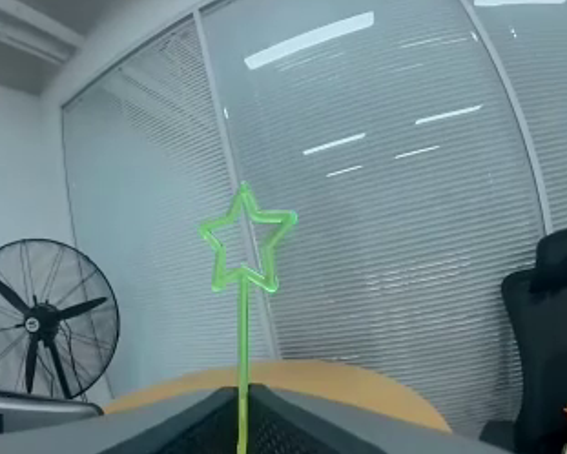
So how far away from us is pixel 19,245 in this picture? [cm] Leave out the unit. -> 88.2
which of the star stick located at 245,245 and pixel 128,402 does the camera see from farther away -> star stick located at 245,245
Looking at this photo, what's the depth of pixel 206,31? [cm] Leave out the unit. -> 115.8
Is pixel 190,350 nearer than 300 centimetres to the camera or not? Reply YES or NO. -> YES
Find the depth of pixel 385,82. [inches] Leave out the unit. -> 37.9
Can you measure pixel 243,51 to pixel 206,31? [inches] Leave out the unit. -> 10.1
